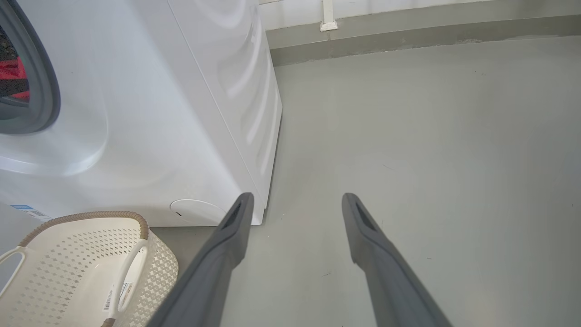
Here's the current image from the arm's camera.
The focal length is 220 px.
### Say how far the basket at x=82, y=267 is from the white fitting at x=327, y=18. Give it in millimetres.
1018

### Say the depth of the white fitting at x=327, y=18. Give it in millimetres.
820

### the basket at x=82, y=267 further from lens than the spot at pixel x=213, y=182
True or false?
True

